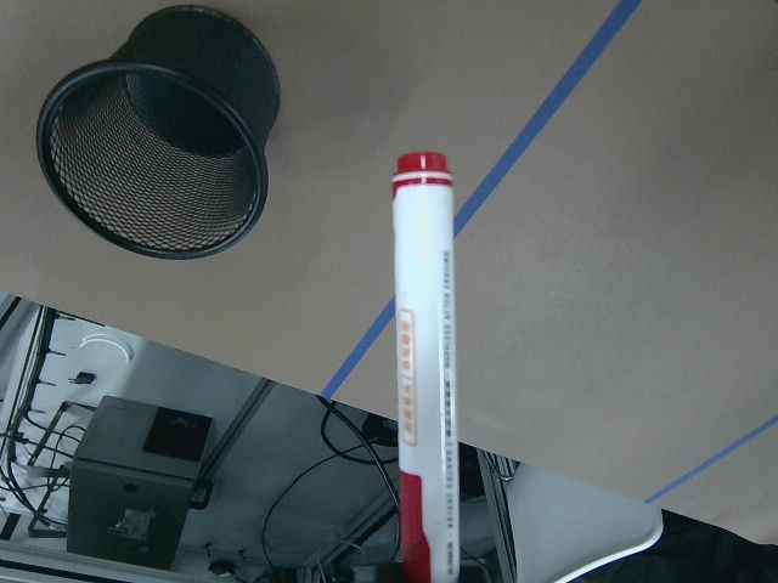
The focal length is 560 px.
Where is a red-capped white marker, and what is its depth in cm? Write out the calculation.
Pixel: (422, 207)
Endpoints: (397, 368), (454, 367)
Span in the image = √((454 - 397)² + (368 - 367)²) = 57 px
Real span ≈ 1.3 cm
Distance from the camera = focal length · real span / span in the image = 560 · 1.3 / 57 = 12.8 cm
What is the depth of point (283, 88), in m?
0.317
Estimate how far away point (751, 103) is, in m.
0.337
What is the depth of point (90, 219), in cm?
25.0
